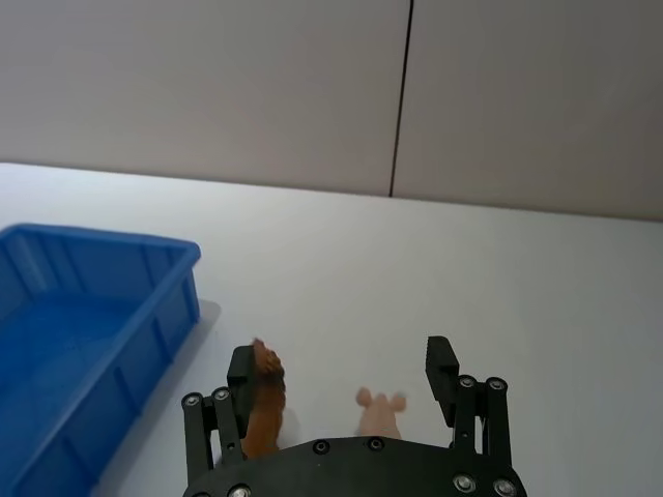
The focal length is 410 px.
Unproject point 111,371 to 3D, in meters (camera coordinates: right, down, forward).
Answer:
(-0.129, 0.072, 0.238)

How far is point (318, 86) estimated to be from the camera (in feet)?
1.681

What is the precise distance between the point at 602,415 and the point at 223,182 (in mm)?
526

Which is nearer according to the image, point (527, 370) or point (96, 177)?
point (527, 370)

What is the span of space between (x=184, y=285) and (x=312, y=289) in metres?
0.126

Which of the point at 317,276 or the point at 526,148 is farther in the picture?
the point at 526,148

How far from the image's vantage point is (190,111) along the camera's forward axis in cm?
55.3

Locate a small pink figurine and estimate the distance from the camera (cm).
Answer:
(378, 413), 29.2 cm

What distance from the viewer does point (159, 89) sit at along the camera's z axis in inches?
21.28

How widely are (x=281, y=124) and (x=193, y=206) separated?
16.0cm

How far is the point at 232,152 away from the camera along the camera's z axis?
58.1cm

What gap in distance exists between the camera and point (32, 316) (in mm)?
355

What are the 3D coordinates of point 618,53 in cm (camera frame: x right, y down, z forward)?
(31.2, -21.2, 43.7)

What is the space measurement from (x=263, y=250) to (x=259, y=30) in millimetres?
265

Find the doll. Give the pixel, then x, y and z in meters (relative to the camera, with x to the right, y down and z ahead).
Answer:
(266,407), at (-0.036, 0.091, 0.234)

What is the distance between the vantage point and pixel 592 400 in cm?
30.4

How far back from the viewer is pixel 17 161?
631 millimetres

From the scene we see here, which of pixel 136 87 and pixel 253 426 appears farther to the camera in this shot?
pixel 136 87

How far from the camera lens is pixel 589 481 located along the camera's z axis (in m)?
0.255
